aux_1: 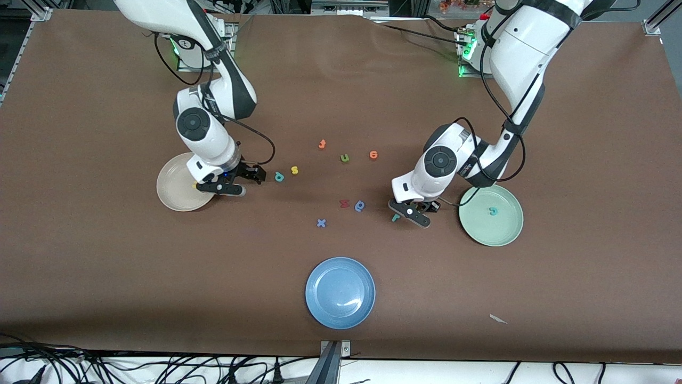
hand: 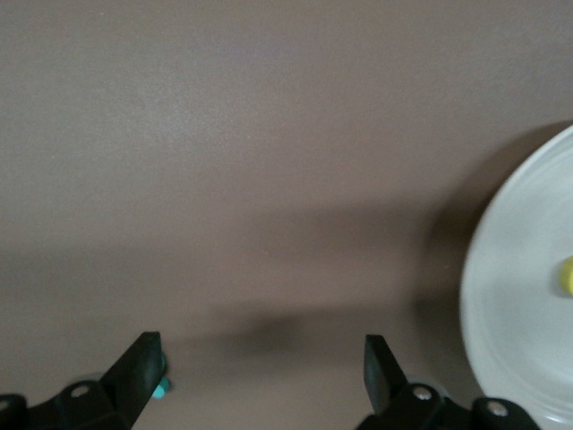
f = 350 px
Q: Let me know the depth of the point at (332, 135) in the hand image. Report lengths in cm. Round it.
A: 19
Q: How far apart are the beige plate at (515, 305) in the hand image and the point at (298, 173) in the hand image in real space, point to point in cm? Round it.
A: 14
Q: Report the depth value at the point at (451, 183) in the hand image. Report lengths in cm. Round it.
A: 19
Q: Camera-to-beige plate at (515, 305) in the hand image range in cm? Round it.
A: 20
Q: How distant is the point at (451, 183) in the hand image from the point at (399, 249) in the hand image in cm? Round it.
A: 5
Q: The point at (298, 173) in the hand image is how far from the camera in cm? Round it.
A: 20
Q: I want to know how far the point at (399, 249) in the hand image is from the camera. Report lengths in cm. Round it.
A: 20
